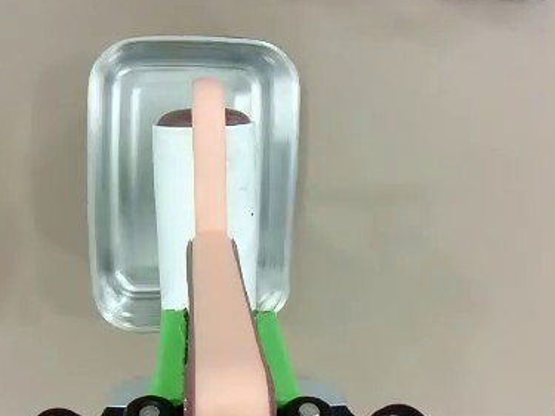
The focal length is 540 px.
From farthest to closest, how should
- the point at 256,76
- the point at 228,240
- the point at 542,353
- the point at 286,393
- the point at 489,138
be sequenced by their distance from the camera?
the point at 542,353 → the point at 489,138 → the point at 256,76 → the point at 228,240 → the point at 286,393

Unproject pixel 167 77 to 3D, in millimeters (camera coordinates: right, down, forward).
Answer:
(-75, -91, 361)

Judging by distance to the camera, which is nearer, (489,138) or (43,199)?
(43,199)

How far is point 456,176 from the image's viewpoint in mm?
438

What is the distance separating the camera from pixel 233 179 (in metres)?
0.200

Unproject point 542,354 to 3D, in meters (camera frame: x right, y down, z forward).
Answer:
(0.281, 0.151, 0.505)

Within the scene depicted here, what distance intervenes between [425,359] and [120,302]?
276 millimetres

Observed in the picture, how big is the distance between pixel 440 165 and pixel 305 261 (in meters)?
0.138

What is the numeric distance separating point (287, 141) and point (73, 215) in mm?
160

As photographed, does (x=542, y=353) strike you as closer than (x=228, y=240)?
No

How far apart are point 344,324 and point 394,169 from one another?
0.433 feet

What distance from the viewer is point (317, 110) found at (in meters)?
0.397

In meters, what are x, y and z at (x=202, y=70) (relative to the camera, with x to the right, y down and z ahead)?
(-0.051, -0.096, 0.362)

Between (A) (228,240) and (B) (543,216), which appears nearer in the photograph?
(A) (228,240)

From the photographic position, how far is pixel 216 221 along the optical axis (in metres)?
0.177

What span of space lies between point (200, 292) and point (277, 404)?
4.1cm

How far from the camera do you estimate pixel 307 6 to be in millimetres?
382

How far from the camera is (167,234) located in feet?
0.688

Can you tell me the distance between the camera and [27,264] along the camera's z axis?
358 millimetres

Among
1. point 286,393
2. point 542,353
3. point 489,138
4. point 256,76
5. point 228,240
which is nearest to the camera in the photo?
point 286,393

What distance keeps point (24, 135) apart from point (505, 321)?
45.0 cm

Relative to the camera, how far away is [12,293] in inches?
14.10

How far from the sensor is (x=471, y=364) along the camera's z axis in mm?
478
